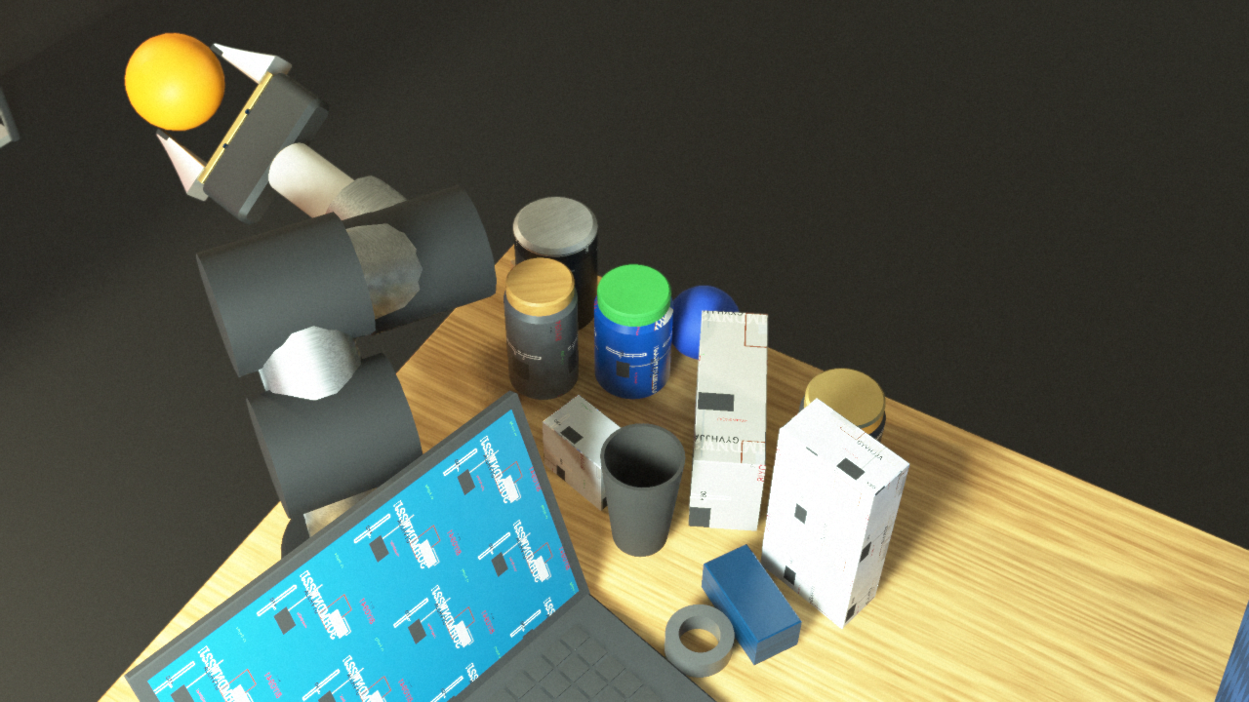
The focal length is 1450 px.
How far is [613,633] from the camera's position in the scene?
1.111 m

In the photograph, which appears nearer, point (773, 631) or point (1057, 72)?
point (773, 631)

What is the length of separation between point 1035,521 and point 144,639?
4.253 feet

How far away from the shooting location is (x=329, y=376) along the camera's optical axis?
100.8 centimetres

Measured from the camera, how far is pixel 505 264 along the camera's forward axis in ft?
4.568

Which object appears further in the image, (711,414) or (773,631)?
(711,414)

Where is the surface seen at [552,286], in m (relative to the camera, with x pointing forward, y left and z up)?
(1.202, 0.059, 0.054)

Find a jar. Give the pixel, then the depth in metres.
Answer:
(542,329), 1.205 metres

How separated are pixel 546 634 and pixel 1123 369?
4.968 feet

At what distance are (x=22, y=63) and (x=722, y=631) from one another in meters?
2.268

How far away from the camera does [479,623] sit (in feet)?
3.486

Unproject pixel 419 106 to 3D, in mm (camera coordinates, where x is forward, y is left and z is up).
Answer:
(2761, 390, 465)

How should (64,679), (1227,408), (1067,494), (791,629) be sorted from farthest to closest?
(1227,408)
(64,679)
(1067,494)
(791,629)

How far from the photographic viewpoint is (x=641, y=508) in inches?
43.68

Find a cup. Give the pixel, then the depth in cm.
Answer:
(641,467), 116.2 cm

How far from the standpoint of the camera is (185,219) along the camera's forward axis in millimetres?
2545

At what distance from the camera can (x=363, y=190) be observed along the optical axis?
3.713ft

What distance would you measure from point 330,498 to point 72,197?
178.4 centimetres

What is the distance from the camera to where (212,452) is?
2.204 metres
